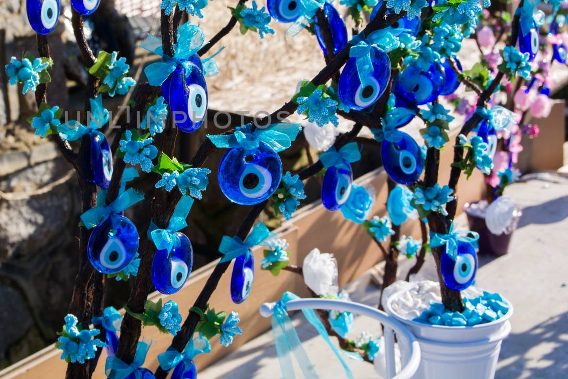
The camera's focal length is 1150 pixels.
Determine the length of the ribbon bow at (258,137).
62mm.
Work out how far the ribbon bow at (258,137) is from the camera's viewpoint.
793mm.
